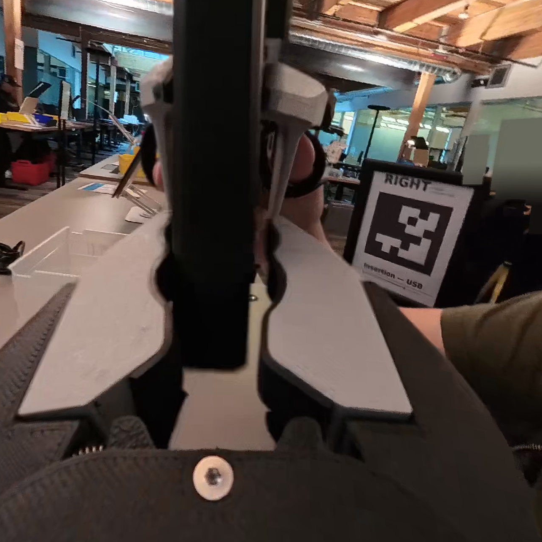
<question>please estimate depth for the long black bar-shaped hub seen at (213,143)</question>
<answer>Close to 7.8 cm.</answer>
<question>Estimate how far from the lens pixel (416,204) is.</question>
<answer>Close to 77.2 cm.</answer>
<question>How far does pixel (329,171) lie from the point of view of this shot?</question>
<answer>It's 469.6 cm away.</answer>
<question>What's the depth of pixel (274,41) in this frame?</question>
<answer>Maybe 20.3 cm.</answer>
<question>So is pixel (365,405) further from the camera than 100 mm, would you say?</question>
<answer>No.</answer>
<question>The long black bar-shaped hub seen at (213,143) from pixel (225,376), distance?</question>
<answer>About 44.5 cm.</answer>
